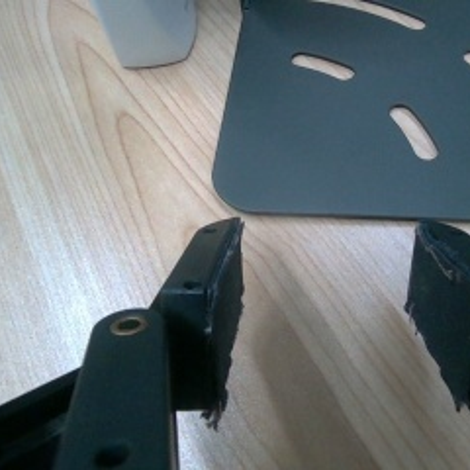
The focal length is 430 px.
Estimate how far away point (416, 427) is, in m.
0.104
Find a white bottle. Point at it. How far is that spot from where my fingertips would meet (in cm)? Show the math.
Where the fingertips would meet: at (318, 259), depth ≈ 11.2 cm
White bottle: at (149, 24), depth ≈ 15.8 cm
Forward = object depth - fingertip depth = 15.8 - 11.2 = 4.6 cm
Right of the fingertips ≈ -5.9 cm
Down from the fingertips ≈ -8.5 cm
Distance = √(forward² + right² + down²) = √(4.6² + (-5.9)² + (-8.5)²) = 11.3 cm
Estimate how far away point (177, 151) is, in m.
0.150
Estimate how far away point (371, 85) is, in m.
0.157
